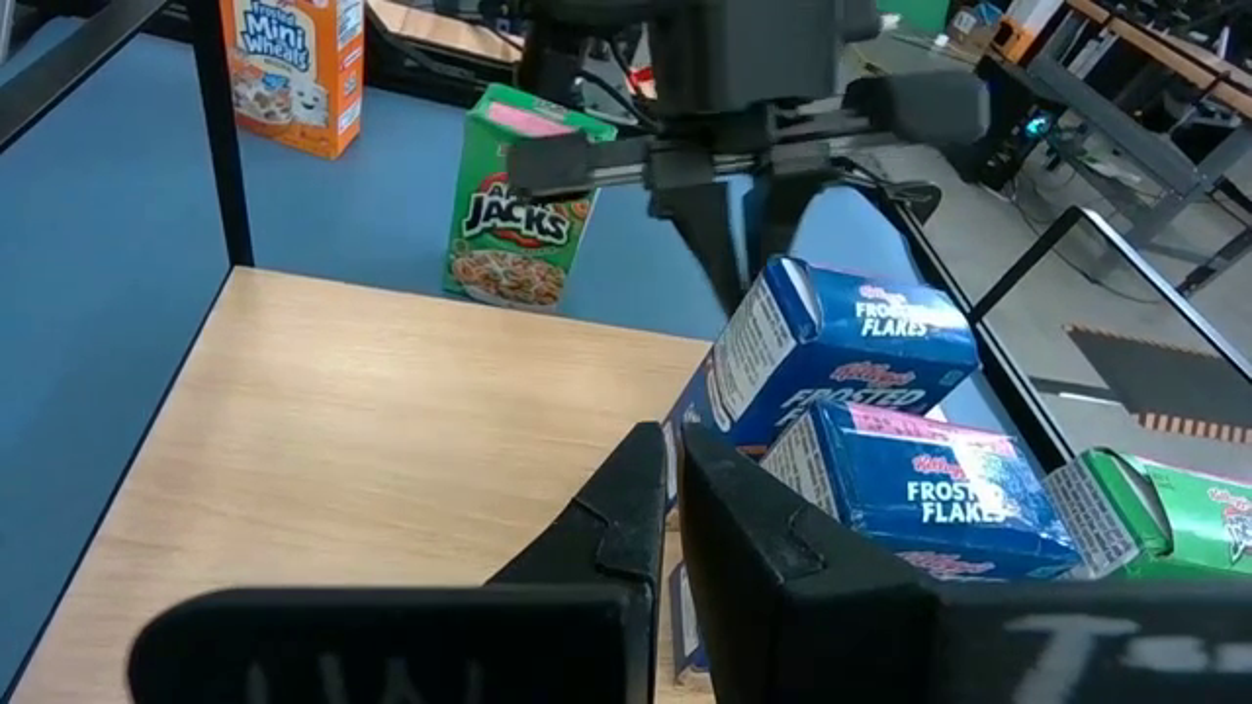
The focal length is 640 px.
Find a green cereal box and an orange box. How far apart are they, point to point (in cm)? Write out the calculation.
Green cereal box: pixel (515, 241), depth ≈ 36.3 cm
Orange box: pixel (294, 38), depth ≈ 39.3 cm
Offset in the image plane ≈ 19.4 cm
Depth offset = 39.3 - 36.3 = 3.0 cm
Straight-line distance = √(offset in the image plane² + depth offset²) = √(19.4² + 3.0²) = 19.6 cm
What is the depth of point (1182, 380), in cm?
241.1
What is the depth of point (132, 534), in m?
0.210
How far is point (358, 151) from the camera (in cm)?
46.5
